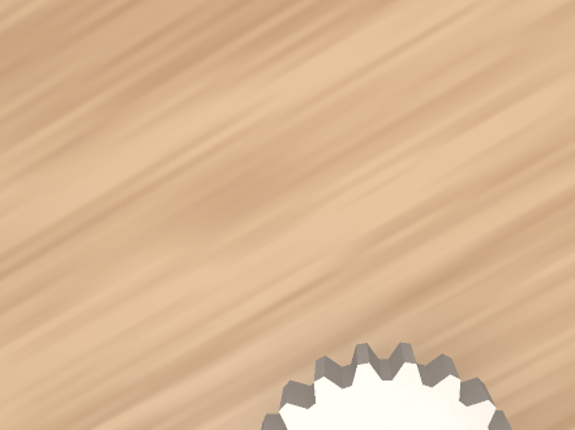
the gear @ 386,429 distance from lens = 14.1 centimeters
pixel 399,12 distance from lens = 13.8 centimeters
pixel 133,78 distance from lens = 14.4 centimeters
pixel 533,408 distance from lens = 15.0 centimeters
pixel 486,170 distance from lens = 14.2 centimeters
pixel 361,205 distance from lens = 14.5 centimeters
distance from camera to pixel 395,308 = 14.8 centimeters
